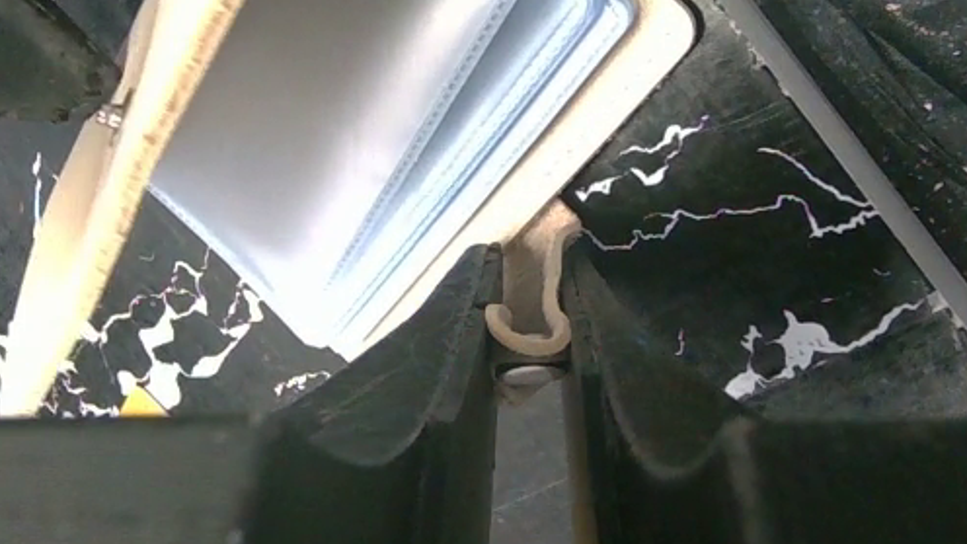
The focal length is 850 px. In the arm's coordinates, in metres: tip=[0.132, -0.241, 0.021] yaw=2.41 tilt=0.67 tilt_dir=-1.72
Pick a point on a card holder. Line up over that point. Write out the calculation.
Card holder: pixel (402, 34)
Going straight down, the gripper lands at: (526, 268)
Gap right in the picture ≈ -0.020 m
Gap up in the picture ≈ 0.041 m
Picture right, in the arm's axes = (cos(yaw), sin(yaw)) = (cos(2.41), sin(2.41)) = (-0.744, 0.668)
Picture up, in the arm's axes = (-sin(yaw), cos(yaw)) = (-0.668, -0.744)
Move = gap right × picture right + gap up × picture up = -0.020 × (-0.744, 0.668) + 0.041 × (-0.668, -0.744) = (-0.013, -0.044) m
New position = tip + move = (0.132, -0.241) + (-0.013, -0.044) = (0.119, -0.285) m
Distance to move = √((-0.013)² + (-0.044)²) = 0.046 m
Lined up before the move (within 0.02 m)? 0.046 ≥ 0.02, so no
